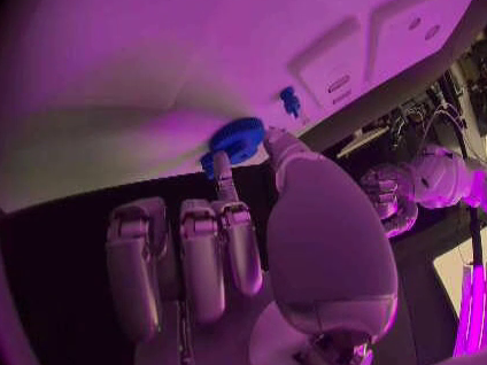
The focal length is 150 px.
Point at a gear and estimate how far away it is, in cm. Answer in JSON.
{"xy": [237, 140], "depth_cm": 14.0}
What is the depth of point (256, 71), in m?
0.088
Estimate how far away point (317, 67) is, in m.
0.094
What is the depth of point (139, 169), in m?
0.116
